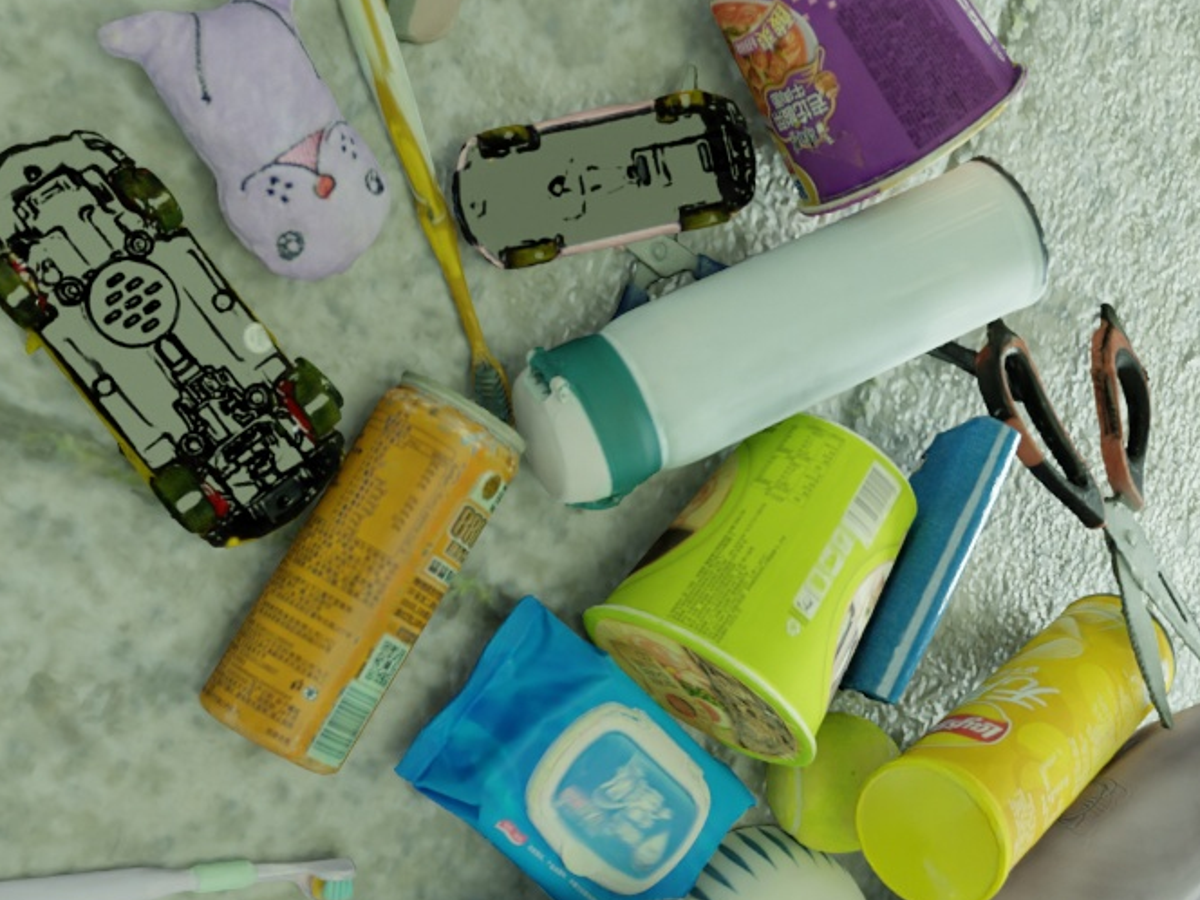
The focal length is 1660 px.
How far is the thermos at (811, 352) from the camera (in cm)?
67.2
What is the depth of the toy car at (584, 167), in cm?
64.5
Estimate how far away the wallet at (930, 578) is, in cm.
75.2
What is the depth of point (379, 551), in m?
0.591
